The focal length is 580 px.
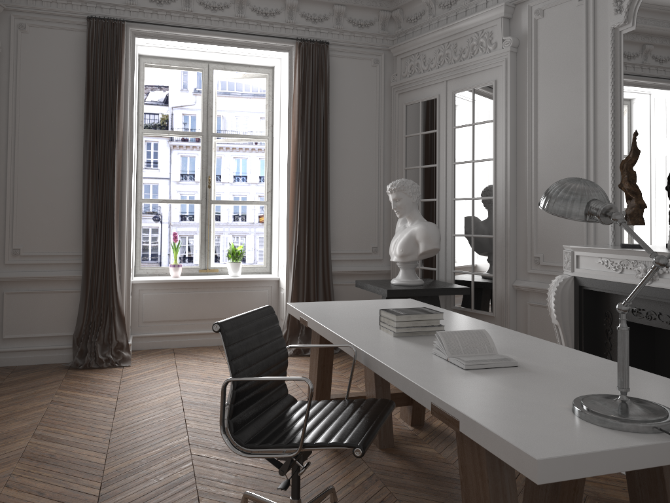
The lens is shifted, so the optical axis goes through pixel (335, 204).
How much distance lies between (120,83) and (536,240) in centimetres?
392

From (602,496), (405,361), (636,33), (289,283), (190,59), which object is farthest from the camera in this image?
(190,59)

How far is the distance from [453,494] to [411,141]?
3737 mm

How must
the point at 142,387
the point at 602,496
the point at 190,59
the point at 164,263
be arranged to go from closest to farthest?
the point at 602,496 < the point at 142,387 < the point at 190,59 < the point at 164,263

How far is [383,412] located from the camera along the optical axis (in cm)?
225

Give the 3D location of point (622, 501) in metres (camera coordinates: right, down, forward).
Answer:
(1.34, 1.39, 2.70)

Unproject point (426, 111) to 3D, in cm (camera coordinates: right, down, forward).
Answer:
(91, -92, 571)

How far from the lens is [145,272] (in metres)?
6.06

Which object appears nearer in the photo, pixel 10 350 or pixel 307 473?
pixel 307 473

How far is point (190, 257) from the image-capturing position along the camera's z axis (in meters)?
9.02

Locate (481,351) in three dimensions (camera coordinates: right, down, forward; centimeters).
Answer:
(59, 59, 233)

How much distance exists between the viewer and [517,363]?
2.20 metres

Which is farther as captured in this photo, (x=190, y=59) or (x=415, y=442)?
(x=190, y=59)

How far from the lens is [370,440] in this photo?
6.53 ft

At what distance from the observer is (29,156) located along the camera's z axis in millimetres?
5161

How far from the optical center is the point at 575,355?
240 cm

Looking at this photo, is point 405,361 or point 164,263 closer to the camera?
point 405,361

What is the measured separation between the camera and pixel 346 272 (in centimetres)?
599

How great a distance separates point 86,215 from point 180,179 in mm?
3851

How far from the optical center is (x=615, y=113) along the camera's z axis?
13.2 ft

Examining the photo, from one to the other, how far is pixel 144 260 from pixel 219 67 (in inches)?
147

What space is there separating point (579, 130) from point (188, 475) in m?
3.53

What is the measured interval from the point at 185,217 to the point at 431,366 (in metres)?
7.33
